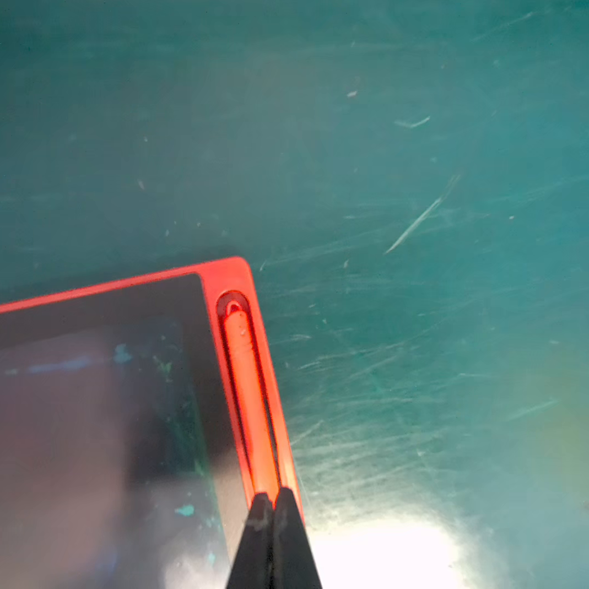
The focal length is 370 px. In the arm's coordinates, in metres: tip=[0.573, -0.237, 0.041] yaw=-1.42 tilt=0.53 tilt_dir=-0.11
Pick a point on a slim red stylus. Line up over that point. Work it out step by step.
Slim red stylus: pixel (247, 385)
Where the gripper would land: (265, 469)
Offset right in the image ≈ -0.006 m
Offset up in the image ≈ 0.023 m
Image right, in the arm's axes = (cos(yaw), sin(yaw)) = (cos(-1.42), sin(-1.42)) = (0.150, -0.989)
Image up, in the arm's axes = (-sin(yaw), cos(yaw)) = (0.989, 0.150)
Move = offset right × image right + offset up × image up = -0.006 × (0.150, -0.989) + 0.023 × (0.989, 0.150) = (0.022, 0.009) m
Goal = tip + move = (0.573, -0.237) + (0.022, 0.009) = (0.595, -0.228) m
Length of the move = √(0.022² + 0.009²) = 0.024 m
Lined up before the move (within 0.02 m)? 0.024 ≥ 0.02, so no
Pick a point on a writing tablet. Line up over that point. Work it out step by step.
Writing tablet: pixel (229, 274)
Where the gripper would land: (265, 469)
Offset right in the image ≈ -0.011 m
Offset up in the image ≈ 0.055 m
Image right, in the arm's axes = (cos(yaw), sin(yaw)) = (cos(-1.42), sin(-1.42)) = (0.150, -0.989)
Image up, in the arm's axes = (-sin(yaw), cos(yaw)) = (0.989, 0.150)
Move = offset right × image right + offset up × image up = -0.011 × (0.150, -0.989) + 0.055 × (0.989, 0.150) = (0.053, 0.019) m
Goal = tip + move = (0.573, -0.237) + (0.053, 0.019) = (0.626, -0.218) m
Length of the move = √(0.053² + 0.019²) = 0.056 m
Lined up before the move (within 0.02 m)? 0.056 ≥ 0.02, so no
